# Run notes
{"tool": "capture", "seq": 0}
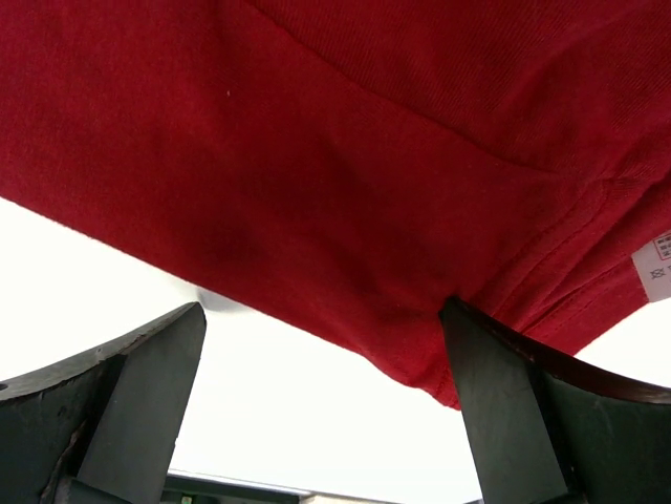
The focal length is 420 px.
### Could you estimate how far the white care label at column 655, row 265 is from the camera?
0.126 metres

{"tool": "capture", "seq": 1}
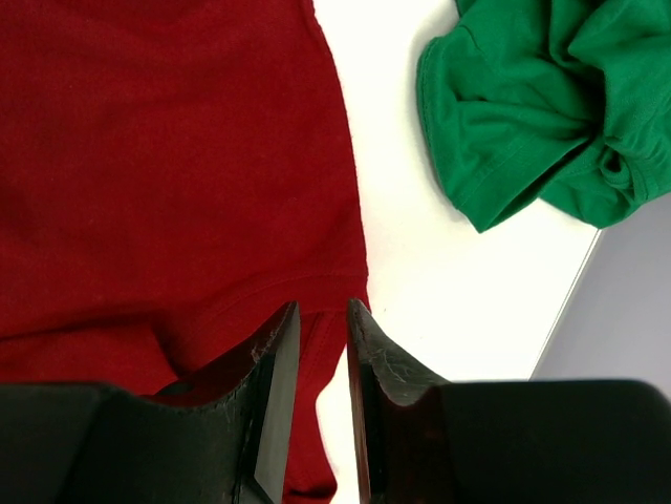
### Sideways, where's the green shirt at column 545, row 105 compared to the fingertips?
Right by 0.117 metres

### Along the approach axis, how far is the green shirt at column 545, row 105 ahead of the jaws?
0.120 metres

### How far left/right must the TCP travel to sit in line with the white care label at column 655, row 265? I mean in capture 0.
Right by 0.103 metres

